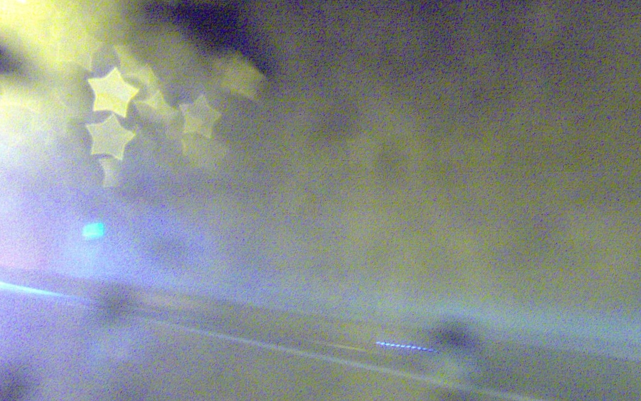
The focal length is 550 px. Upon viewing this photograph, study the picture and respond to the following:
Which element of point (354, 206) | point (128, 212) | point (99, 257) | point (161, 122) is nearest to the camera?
point (354, 206)

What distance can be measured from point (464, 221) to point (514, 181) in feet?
2.77

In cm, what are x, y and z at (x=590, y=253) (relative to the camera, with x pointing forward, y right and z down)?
(583, 297, 56)

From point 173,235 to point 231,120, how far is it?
128 inches

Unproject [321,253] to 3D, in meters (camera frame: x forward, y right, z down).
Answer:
(8.86, 0.03, 0.83)

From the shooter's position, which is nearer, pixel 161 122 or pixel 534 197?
pixel 534 197

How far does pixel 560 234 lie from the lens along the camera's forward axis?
611 centimetres

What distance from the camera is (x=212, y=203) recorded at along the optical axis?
11.1 meters

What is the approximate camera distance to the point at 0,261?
21.0m

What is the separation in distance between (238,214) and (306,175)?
2.04 meters

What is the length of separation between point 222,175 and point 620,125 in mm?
7301

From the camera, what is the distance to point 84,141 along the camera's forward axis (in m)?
15.1

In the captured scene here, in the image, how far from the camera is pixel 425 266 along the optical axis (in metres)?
7.38

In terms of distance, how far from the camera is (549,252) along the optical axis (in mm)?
6165

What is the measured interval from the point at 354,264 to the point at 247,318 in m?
2.83

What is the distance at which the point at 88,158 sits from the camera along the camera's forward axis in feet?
49.7

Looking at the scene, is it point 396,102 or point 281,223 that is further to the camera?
point 281,223

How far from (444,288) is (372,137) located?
242 centimetres

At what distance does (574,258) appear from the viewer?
595 cm

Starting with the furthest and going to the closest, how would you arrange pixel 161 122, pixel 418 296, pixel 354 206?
pixel 161 122 > pixel 354 206 > pixel 418 296

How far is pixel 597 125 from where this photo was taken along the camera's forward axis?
19.1ft

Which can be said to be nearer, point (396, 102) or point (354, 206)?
point (396, 102)

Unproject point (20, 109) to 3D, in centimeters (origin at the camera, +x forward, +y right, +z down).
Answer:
(1626, -837, -246)
